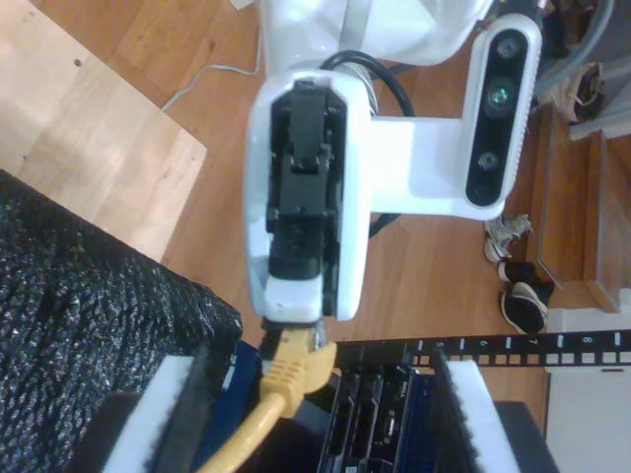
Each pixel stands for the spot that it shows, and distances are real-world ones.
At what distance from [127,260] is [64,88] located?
215 millimetres

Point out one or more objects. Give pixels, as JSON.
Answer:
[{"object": "cable", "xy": [261, 425]}]

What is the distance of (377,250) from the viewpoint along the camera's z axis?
8.005ft

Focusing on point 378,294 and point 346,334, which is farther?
point 378,294

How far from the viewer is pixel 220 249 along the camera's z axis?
1817 millimetres

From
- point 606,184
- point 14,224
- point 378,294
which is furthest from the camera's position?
point 606,184

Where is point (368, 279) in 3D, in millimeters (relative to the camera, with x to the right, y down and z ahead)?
(179, 179, 2366)

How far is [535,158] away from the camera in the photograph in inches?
144.83

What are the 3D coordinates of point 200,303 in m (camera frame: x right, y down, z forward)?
(-0.122, 0.069, 0.601)

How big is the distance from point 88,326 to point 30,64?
28.1cm

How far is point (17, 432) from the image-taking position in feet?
1.504

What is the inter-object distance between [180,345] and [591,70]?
4.167 m

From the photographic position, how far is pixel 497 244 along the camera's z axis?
3.281 m

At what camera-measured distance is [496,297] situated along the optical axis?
325.3 centimetres

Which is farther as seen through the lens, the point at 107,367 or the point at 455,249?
the point at 455,249

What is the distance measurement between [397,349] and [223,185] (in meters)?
1.360

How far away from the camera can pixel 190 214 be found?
1746 millimetres

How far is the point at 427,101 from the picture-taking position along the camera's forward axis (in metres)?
2.967
